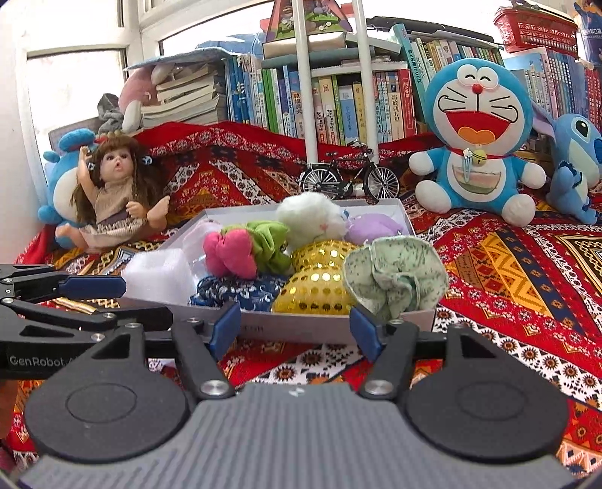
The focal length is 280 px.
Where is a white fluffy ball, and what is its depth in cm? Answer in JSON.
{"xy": [312, 218], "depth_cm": 26.7}
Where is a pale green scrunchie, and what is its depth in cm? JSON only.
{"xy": [395, 278], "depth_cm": 18.1}
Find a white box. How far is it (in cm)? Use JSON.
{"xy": [301, 325], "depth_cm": 19.6}
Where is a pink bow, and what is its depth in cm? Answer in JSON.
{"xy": [229, 254], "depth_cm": 22.9}
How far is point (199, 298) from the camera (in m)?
0.236
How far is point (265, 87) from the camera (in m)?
0.474
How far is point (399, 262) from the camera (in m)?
0.187
